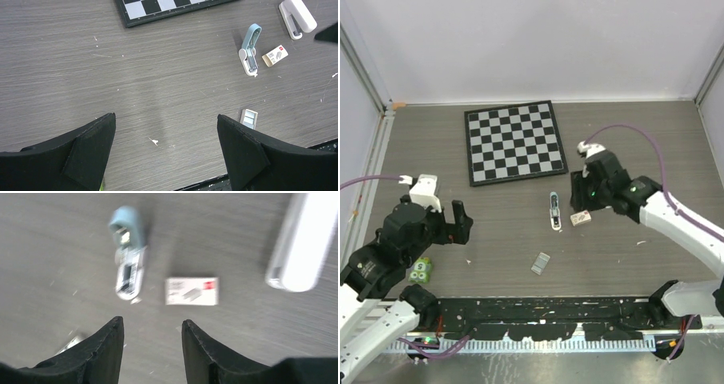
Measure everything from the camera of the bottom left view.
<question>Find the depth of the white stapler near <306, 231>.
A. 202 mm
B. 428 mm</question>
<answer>A.</answer>
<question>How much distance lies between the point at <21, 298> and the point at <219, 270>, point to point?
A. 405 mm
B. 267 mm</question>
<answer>B.</answer>
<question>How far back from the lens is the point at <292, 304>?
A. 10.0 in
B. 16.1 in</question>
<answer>A.</answer>
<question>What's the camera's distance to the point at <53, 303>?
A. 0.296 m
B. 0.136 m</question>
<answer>A.</answer>
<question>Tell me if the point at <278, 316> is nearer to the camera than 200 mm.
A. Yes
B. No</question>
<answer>B.</answer>
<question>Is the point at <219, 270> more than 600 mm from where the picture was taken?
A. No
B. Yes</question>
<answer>A.</answer>
